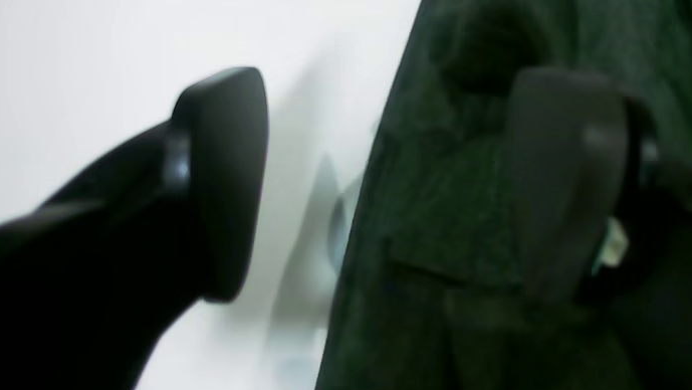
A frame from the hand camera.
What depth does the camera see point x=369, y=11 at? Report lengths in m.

0.155

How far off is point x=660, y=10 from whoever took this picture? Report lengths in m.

0.151

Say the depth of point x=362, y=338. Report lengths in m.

0.149

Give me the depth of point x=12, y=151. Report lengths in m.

0.157

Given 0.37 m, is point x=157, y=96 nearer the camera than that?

yes

